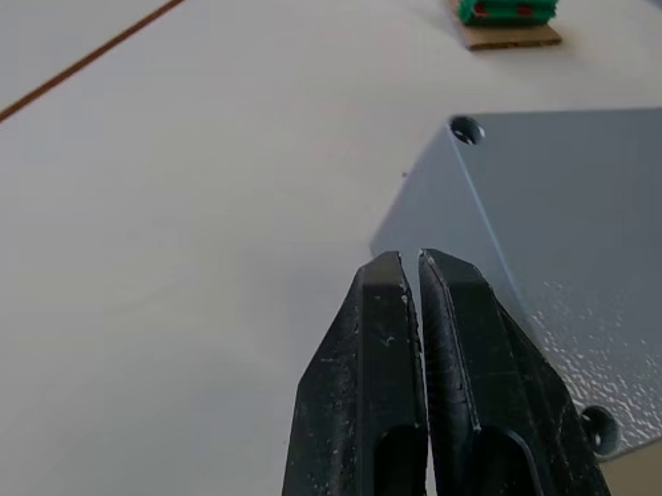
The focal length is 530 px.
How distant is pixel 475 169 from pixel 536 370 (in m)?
0.049

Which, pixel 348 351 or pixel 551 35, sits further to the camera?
pixel 551 35

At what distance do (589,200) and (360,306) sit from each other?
6.4 cm

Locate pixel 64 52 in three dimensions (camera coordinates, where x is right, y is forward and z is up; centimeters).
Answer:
(-8.1, 16.1, 6.0)

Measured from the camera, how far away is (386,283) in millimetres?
80

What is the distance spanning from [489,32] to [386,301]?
18.0cm

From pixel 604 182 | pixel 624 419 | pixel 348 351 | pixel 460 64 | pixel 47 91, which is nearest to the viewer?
pixel 348 351

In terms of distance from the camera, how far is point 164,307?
0.430 feet

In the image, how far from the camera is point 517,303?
0.313ft

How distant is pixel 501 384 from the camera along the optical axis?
0.063 m

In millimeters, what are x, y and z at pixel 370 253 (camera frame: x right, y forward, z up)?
(11, 150, -1)

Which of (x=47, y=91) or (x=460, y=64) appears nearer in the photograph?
(x=47, y=91)

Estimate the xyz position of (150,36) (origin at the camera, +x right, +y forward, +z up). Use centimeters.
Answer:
(-5.9, 17.1, 7.0)

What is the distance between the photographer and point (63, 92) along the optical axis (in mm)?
154

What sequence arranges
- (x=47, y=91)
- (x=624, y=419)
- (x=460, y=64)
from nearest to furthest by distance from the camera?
(x=624, y=419)
(x=47, y=91)
(x=460, y=64)

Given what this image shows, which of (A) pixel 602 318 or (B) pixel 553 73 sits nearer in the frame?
(A) pixel 602 318

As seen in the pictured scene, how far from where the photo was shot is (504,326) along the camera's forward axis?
72mm

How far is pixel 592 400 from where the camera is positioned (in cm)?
9.1

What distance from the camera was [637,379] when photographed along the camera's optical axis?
0.095m

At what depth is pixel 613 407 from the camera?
0.298ft

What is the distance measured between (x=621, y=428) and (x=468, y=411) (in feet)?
0.153

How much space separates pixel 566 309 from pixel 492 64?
0.473 feet
